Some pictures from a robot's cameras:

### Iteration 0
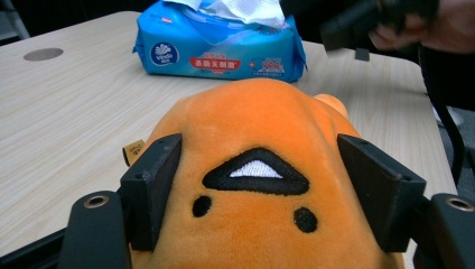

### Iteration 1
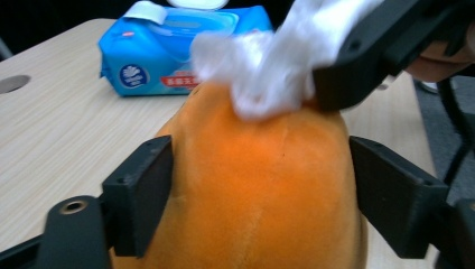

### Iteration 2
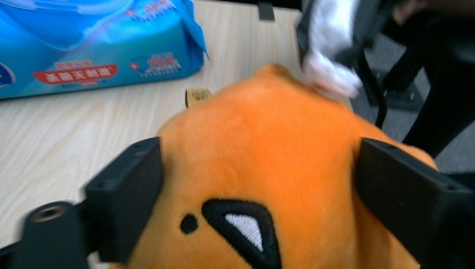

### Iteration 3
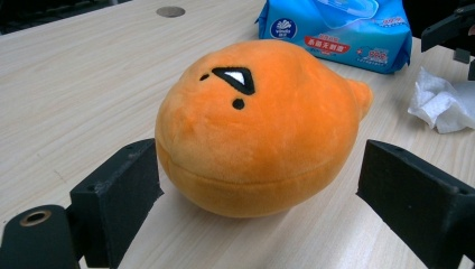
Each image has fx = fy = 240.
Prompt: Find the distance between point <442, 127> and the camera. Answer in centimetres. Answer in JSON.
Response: {"estimate_cm": 25.9}

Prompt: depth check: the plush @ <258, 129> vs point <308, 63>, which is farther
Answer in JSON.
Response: {"estimate": "point <308, 63>"}

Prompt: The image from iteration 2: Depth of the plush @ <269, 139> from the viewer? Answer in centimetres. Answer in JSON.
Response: {"estimate_cm": 11.3}

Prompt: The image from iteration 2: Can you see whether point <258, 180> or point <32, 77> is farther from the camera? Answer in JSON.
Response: {"estimate": "point <32, 77>"}

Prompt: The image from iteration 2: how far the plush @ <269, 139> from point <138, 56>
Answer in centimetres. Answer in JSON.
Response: {"estimate_cm": 15.1}

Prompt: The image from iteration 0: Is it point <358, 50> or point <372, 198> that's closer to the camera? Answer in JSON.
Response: {"estimate": "point <372, 198>"}

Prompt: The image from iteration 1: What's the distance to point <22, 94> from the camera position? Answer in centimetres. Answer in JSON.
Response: {"estimate_cm": 32.0}

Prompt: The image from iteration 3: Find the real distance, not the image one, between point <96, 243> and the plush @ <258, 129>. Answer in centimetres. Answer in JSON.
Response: {"estimate_cm": 7.7}

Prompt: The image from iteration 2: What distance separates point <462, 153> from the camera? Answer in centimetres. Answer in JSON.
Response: {"estimate_cm": 113.7}

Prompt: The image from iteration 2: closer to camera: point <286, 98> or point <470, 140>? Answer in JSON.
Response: {"estimate": "point <286, 98>"}

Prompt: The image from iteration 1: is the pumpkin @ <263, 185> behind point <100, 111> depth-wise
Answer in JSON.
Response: {"estimate": false}

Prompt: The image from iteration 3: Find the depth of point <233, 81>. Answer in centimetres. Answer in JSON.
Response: {"estimate_cm": 12.4}

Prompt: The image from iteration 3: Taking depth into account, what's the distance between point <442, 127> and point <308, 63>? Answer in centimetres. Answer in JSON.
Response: {"estimate_cm": 21.1}

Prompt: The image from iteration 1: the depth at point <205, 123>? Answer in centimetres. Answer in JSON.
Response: {"estimate_cm": 8.5}

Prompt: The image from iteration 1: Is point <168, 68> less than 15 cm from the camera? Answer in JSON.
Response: {"estimate": false}

